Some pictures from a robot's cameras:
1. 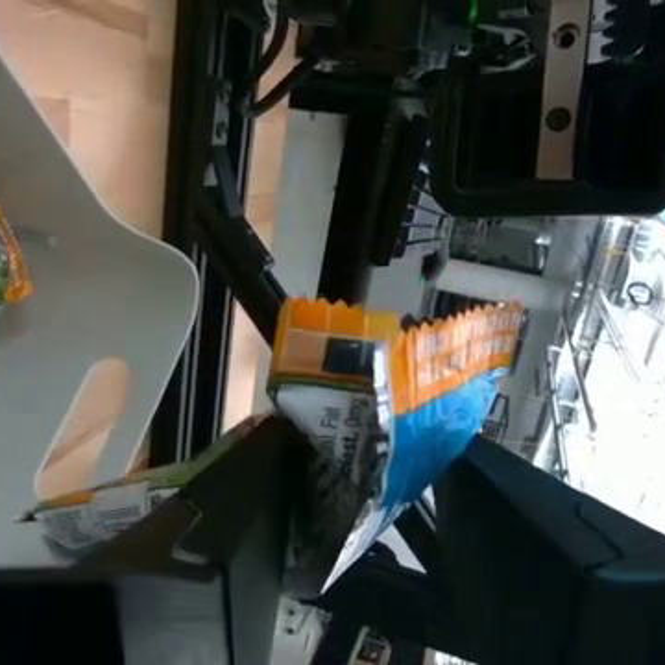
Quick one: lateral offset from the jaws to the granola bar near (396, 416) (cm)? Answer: Right 0.2 centimetres.
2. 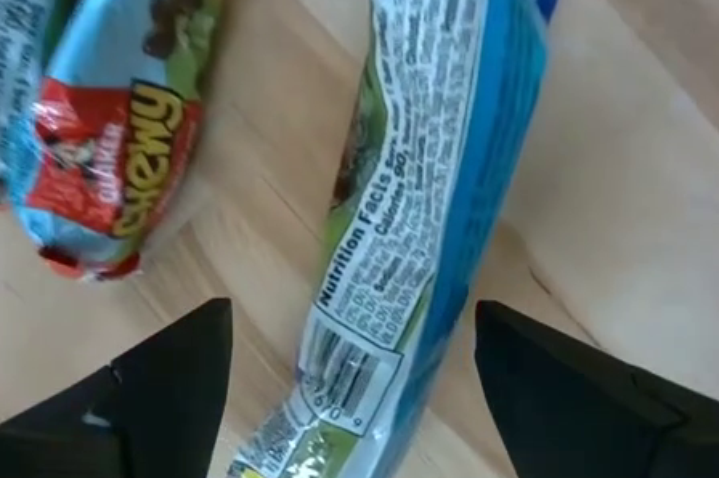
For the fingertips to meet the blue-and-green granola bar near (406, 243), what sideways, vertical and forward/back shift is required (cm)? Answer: Right 0.7 centimetres, then up 2.2 centimetres, then back 1.2 centimetres.
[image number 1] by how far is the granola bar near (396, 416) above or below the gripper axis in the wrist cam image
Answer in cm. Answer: Up 1.7 centimetres.
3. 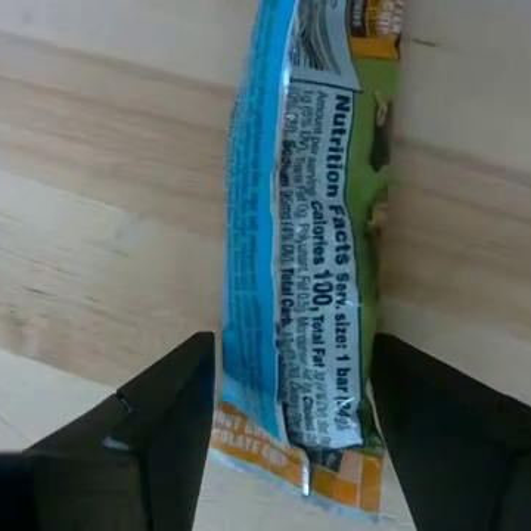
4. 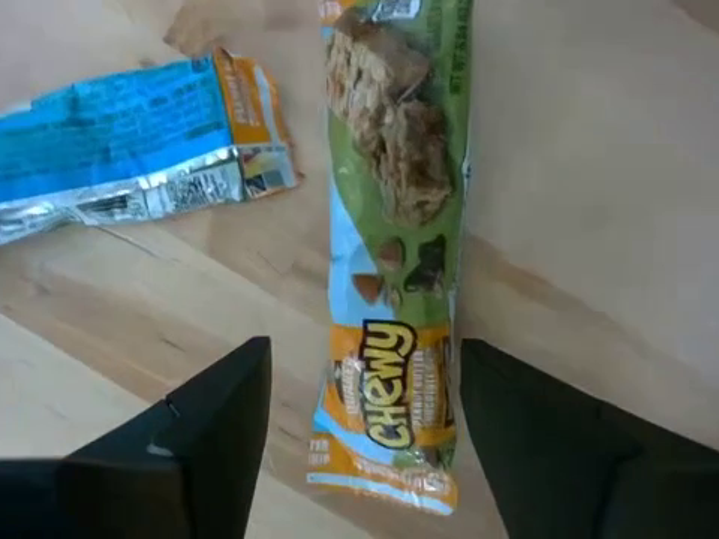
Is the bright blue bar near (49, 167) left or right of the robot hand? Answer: Left.
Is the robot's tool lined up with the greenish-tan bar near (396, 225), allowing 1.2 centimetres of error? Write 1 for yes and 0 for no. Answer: 0
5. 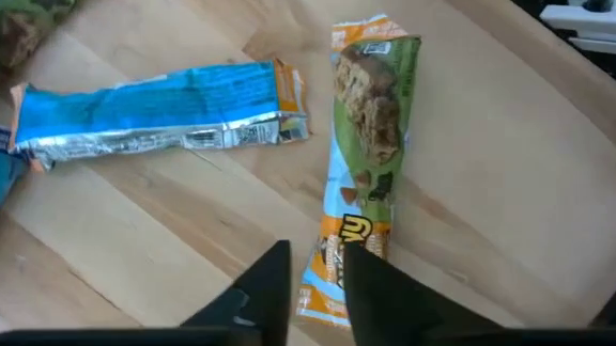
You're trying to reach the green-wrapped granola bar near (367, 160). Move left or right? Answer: Right.
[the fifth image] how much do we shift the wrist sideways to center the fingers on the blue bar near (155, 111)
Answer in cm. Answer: Left 6.7 centimetres.
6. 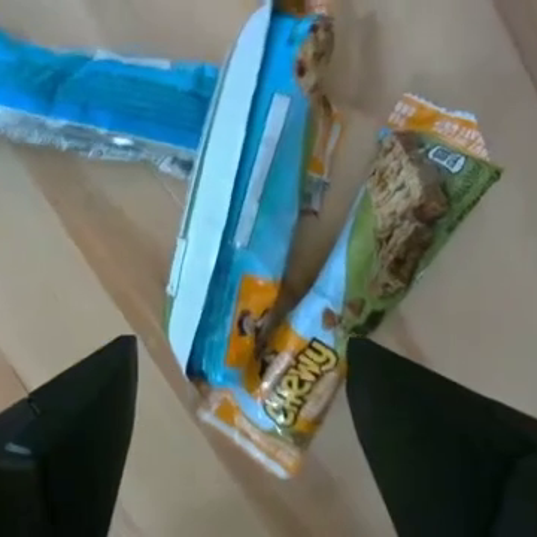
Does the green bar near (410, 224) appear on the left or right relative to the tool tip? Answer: Right.
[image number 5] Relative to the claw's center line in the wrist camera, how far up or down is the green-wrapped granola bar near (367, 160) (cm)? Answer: Up 1.9 centimetres.
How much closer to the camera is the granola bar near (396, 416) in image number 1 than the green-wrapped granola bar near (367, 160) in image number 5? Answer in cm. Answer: 6.6 centimetres.
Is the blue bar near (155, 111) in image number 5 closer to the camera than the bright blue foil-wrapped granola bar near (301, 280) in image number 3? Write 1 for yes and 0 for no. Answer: 0
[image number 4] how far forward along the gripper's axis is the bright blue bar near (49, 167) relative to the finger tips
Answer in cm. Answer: 2.4 centimetres.
